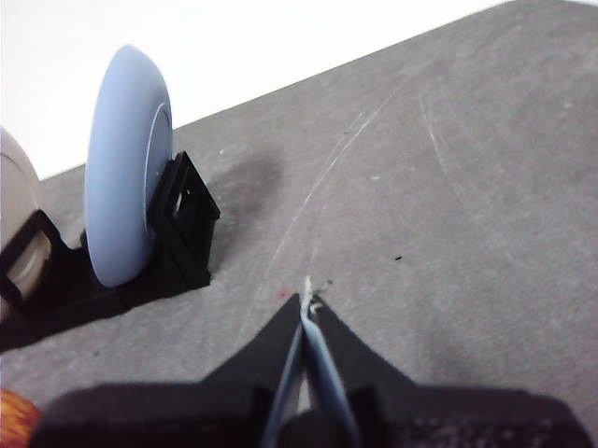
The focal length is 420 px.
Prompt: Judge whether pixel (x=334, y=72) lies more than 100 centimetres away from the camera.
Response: no

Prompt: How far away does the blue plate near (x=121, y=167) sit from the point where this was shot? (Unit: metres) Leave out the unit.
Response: 0.276

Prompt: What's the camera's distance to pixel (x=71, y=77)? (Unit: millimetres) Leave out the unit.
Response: 709

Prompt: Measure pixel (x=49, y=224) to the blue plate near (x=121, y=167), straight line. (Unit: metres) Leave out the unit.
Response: 0.223

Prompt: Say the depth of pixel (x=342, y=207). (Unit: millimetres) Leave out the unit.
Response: 382

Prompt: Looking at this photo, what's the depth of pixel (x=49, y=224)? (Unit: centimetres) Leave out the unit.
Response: 44.0

